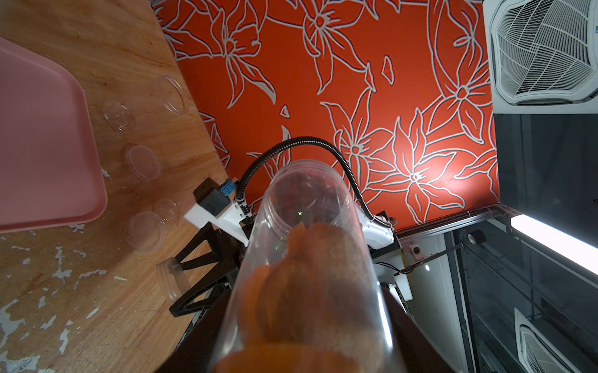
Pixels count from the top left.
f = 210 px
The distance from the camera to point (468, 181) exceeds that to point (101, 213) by 50.2 centimeters.
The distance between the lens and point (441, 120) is 73.0 centimeters.
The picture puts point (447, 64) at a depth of 67.9 centimeters.
